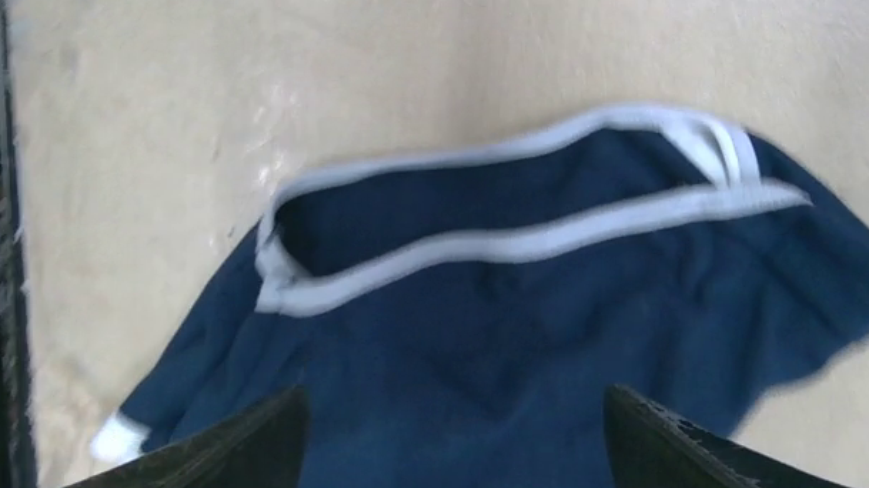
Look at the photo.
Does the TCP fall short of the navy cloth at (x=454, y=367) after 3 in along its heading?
No.
